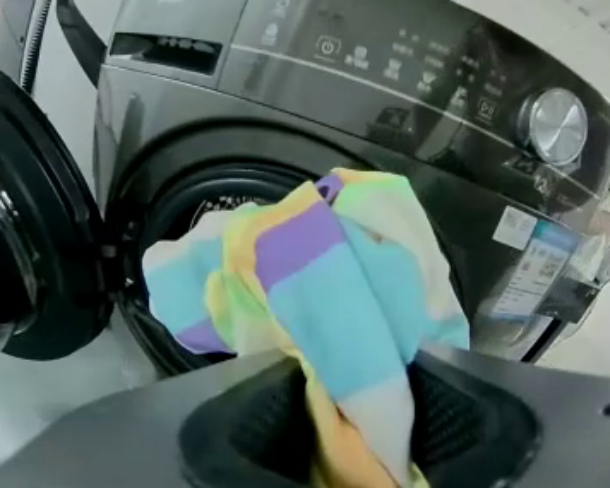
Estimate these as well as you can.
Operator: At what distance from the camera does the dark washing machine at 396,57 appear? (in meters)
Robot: 0.155 meters.
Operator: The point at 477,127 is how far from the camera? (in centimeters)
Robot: Somewhere near 16.0 centimeters.
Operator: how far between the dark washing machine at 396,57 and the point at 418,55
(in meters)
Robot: roughly 0.017 meters
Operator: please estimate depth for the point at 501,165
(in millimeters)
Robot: Estimated at 166 millimeters.
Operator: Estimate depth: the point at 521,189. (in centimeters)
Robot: I'd estimate 17.0 centimeters.
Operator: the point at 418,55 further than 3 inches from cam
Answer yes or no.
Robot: yes
